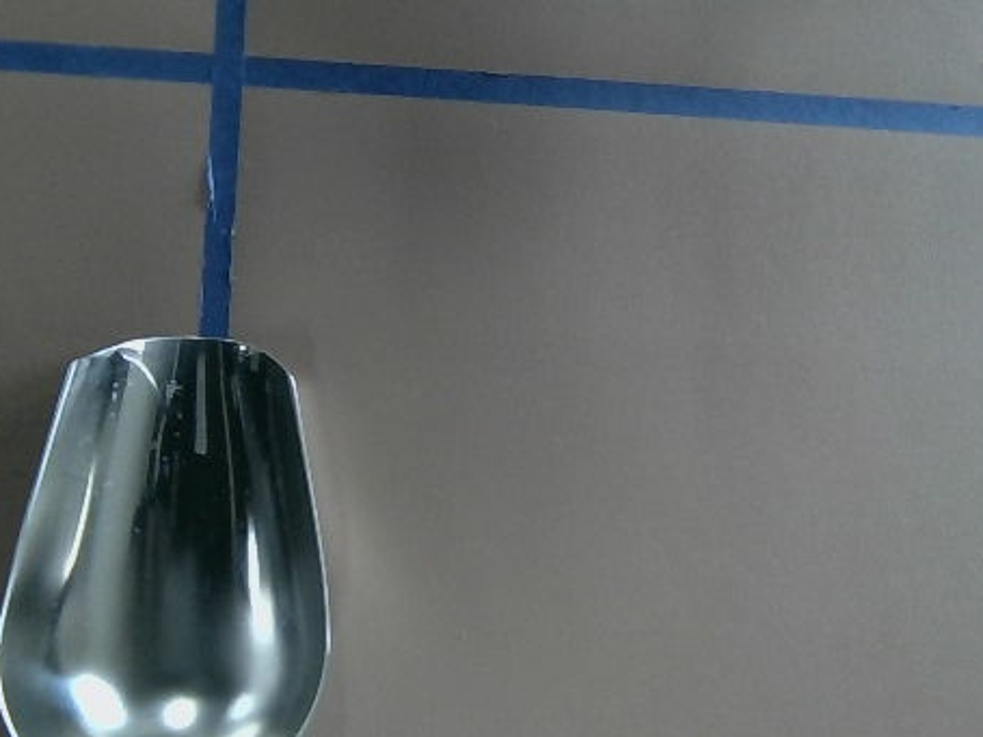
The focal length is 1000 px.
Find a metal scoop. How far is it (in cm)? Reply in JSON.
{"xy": [160, 638], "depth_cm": 31.0}
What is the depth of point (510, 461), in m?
0.346
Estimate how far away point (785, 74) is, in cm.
34.5
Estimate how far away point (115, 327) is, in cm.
33.8
